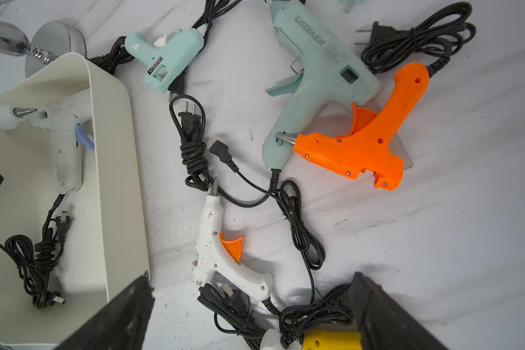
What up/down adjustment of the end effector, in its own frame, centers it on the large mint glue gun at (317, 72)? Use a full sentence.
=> In the tool frame, the vertical correction needed to align with the large mint glue gun at (317, 72) is 6.8 centimeters up.
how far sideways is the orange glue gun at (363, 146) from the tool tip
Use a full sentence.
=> The off-center distance of the orange glue gun at (363, 146) from the gripper centerline is 10.2 centimeters to the right.
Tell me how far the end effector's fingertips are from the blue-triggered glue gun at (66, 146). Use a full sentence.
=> The separation between the fingertips and the blue-triggered glue gun at (66, 146) measures 41.5 centimeters.
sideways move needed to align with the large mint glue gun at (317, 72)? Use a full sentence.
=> Seen from the wrist camera, the large mint glue gun at (317, 72) is offset from the fingertips by 6.6 centimeters to the right.
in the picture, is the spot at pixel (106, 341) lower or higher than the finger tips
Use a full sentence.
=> The spot at pixel (106, 341) is lower in the picture.
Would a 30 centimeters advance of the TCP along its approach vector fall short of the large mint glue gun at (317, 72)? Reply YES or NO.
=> NO
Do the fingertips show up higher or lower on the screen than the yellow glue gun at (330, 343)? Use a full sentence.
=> The fingertips are higher in the picture.
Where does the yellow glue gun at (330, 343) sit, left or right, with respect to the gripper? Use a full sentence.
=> The side of the gripper that the yellow glue gun at (330, 343) is on is the right.
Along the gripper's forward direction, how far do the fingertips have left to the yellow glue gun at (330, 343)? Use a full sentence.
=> Along the tool axis, the yellow glue gun at (330, 343) sits beyond the tool tip by 5.7 centimeters.
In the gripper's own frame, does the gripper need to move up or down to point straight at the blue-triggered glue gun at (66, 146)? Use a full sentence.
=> In the gripper's frame, pointing straight at the blue-triggered glue gun at (66, 146) requires the gripper to move down.
